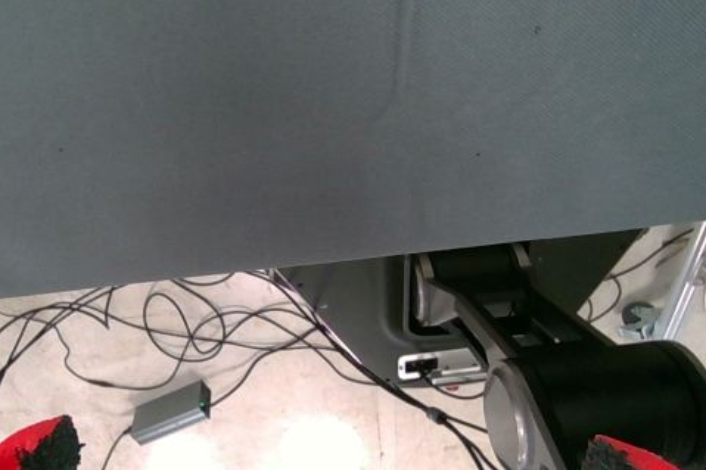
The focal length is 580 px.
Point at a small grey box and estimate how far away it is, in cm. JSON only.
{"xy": [179, 408], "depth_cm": 138.7}
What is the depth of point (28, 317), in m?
1.28
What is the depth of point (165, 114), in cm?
20.3
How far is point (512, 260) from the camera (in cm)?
85.1
